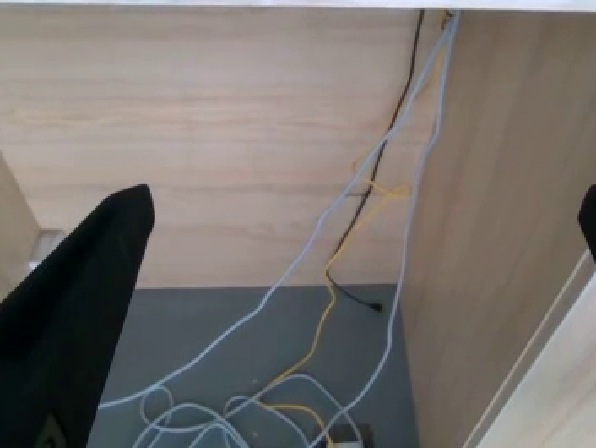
camera distance: the spot at column 9, row 16 less than the spot at column 505, row 349? Answer in JSON. -> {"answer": false}
Need to know if the spot at column 2, row 134 is further from the camera than the spot at column 328, row 225. Answer in JSON. -> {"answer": false}
From the camera, how far is the spot at column 416, row 271 in millimetres? Answer in JSON. -> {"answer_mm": 1113}
What distance separates the spot at column 167, row 90 from the camera in millimetres? Answer in JSON. -> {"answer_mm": 943}
Please tell me the depth of the spot at column 529, row 284 as seen from the camera. (Unit: millimetres) Answer in JSON. -> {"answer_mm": 595}
